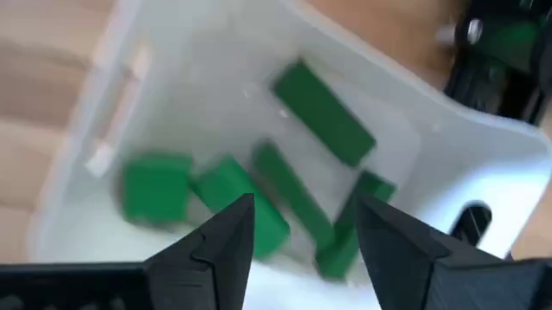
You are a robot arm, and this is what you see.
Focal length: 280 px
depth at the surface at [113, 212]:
18.1 centimeters
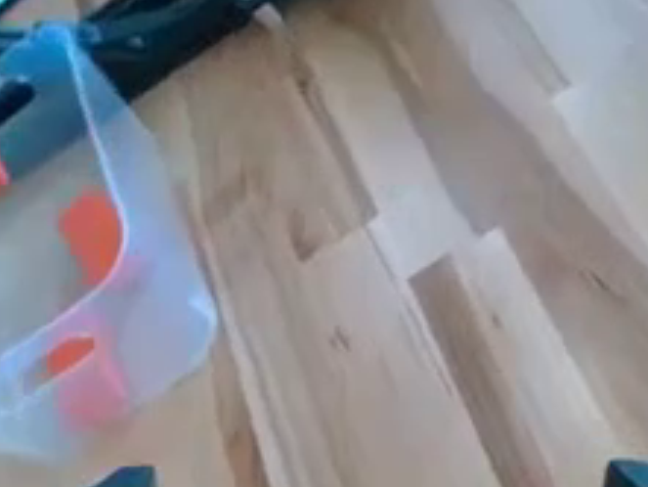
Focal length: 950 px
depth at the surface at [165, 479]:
41.8 centimeters
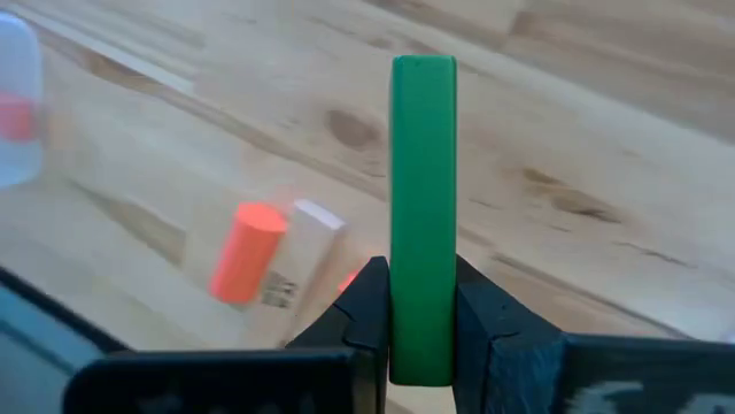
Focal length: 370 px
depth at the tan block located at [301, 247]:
23.3 centimeters
